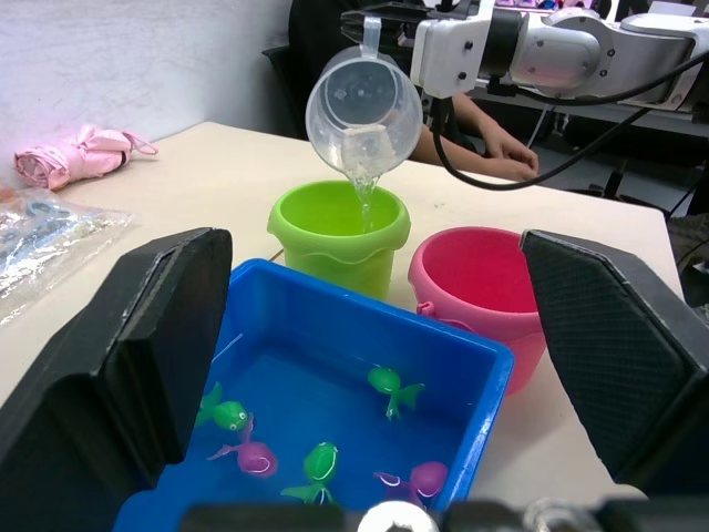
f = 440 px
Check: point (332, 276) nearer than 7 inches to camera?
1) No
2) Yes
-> 1
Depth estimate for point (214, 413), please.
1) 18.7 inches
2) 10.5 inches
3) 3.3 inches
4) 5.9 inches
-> 2
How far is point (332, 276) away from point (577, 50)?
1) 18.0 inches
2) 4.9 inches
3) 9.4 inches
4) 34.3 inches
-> 3
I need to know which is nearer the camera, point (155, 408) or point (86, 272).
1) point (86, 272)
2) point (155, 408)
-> 2
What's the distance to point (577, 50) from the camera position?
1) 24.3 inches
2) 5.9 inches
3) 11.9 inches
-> 3
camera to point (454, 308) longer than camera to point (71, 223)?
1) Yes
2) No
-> 2
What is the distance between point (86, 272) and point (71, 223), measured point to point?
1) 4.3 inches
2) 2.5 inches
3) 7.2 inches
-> 1
